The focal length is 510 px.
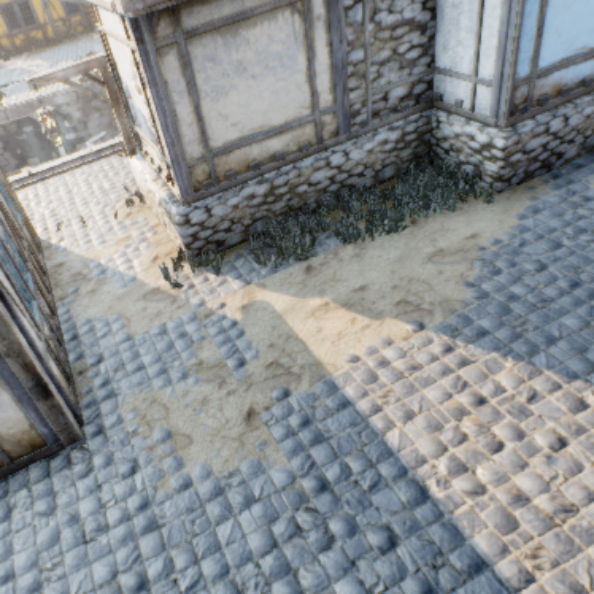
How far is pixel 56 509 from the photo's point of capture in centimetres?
538

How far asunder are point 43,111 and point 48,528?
23.2ft

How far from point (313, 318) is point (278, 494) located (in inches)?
103

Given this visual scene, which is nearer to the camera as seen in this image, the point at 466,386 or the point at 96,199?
the point at 466,386

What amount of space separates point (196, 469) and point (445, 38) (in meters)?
7.83

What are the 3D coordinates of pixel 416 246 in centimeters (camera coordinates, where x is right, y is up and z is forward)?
(178, 79, 822)

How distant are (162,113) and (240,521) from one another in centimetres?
553

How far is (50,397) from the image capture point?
546 centimetres

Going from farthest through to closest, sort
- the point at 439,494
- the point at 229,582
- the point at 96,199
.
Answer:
the point at 96,199
the point at 439,494
the point at 229,582

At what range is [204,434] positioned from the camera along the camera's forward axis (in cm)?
596

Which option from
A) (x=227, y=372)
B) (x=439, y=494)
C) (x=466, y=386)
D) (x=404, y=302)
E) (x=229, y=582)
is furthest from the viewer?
(x=404, y=302)

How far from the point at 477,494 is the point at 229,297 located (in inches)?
166

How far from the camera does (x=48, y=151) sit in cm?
1929

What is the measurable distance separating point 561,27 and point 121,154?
9.57 m

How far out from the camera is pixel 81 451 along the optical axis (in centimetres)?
591

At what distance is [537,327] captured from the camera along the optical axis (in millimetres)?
6706

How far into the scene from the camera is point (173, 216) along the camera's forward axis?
815 centimetres

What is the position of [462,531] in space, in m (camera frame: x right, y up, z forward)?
(1.44, -2.10, 4.94)

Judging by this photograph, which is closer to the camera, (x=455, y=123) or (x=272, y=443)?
(x=272, y=443)

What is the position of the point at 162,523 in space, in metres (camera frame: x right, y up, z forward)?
(-1.41, -2.34, 5.17)

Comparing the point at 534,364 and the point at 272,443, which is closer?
the point at 272,443

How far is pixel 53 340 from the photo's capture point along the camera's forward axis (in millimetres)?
6675

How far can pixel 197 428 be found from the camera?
603 centimetres
